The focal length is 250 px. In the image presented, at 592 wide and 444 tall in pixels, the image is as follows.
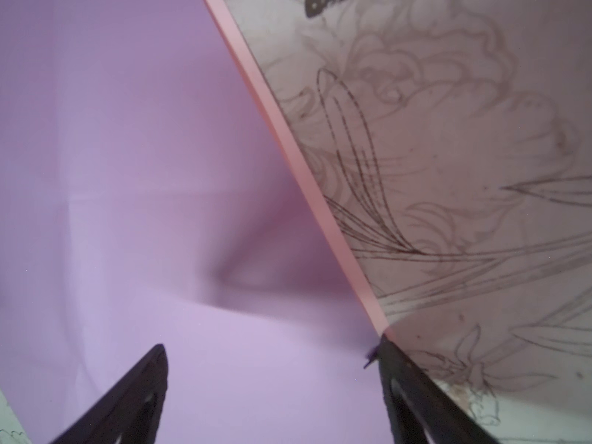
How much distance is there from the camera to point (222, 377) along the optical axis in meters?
0.12

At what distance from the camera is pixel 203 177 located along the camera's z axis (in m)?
0.09

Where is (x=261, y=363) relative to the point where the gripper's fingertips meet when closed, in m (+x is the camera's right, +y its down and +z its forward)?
(-0.006, 0.012, 0.020)

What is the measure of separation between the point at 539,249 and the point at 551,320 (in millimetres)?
23

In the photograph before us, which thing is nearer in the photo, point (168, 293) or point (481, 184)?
point (481, 184)

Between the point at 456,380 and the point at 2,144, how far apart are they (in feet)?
0.72

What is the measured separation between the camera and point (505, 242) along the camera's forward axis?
83 mm

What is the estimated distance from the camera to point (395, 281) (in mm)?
92

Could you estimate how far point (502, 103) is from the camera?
7.3 cm

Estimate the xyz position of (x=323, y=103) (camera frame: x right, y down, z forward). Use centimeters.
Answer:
(0.8, -3.6, 8.0)

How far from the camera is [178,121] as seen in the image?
0.293 ft

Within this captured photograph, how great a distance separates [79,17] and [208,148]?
0.221 feet

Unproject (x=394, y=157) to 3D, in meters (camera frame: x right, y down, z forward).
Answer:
(0.030, -0.019, 0.081)

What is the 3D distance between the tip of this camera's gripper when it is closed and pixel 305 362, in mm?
22

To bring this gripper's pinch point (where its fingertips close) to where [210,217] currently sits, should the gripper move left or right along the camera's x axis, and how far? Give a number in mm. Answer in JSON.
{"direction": "left", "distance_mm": 24}

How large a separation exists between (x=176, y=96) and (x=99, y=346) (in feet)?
0.45

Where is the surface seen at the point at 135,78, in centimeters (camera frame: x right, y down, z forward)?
(-6.0, -5.1, 8.7)

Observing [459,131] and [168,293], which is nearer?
[459,131]

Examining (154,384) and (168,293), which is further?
(168,293)

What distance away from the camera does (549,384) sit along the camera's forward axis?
93 mm

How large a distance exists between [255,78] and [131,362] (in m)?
0.15

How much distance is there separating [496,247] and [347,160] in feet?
0.17

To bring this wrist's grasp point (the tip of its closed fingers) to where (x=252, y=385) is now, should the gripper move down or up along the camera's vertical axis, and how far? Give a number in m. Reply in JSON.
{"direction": "down", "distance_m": 0.025}

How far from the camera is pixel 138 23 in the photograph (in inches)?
3.22

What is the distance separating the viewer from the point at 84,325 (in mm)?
130
